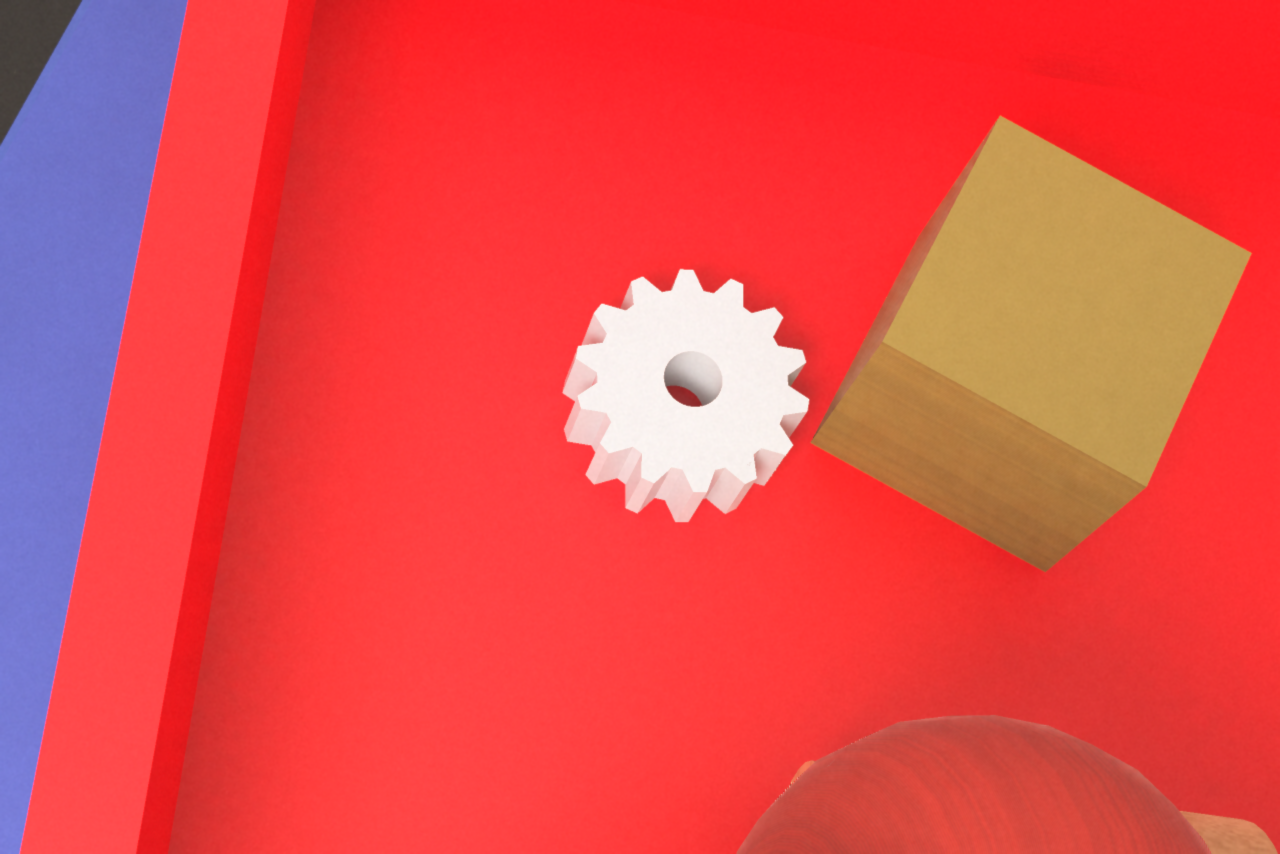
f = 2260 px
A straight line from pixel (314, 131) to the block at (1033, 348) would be 12.6 cm long.
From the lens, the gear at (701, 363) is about 36.2 cm away.
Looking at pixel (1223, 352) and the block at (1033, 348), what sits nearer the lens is the block at (1033, 348).
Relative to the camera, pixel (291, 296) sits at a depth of 36.7 cm.
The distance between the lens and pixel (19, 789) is 33.6 cm.
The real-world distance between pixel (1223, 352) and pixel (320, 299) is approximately 15.6 cm.
